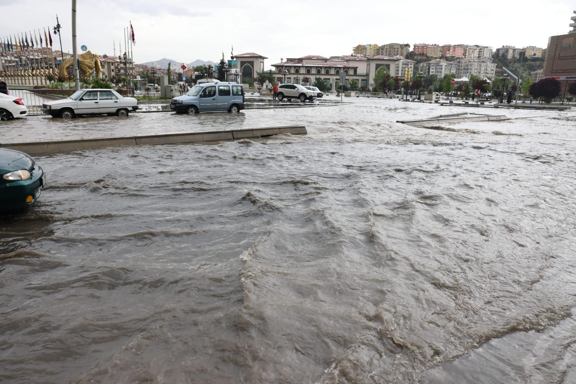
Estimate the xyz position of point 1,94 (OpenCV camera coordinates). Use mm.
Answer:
(-12361, -4195, 17125)

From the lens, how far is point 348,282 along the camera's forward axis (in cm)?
387

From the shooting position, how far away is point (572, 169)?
10.1 metres

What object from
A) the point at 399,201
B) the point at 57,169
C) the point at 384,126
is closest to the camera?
the point at 399,201

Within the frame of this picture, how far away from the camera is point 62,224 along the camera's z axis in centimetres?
520

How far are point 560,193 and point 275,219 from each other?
578 cm

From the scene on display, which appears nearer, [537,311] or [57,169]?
[537,311]

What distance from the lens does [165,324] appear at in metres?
3.12

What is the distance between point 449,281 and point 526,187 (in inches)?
208

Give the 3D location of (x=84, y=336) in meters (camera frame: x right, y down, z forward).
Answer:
(-1.52, 1.08, 2.96)

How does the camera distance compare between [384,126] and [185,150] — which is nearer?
[185,150]

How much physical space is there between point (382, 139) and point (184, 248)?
11779mm

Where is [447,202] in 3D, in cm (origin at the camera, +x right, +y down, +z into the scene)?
(272, 18, 675)

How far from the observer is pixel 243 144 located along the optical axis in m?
12.7

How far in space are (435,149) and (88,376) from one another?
12.1 meters

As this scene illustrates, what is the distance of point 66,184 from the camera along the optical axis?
7195 mm

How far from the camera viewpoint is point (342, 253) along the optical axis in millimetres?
4516

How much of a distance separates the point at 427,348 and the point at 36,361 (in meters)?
2.75

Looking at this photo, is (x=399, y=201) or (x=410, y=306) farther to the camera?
(x=399, y=201)

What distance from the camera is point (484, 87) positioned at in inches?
2491

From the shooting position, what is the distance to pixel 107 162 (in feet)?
30.5

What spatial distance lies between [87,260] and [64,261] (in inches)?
8.8

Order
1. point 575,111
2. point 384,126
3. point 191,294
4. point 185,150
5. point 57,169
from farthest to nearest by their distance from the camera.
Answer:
point 575,111, point 384,126, point 185,150, point 57,169, point 191,294
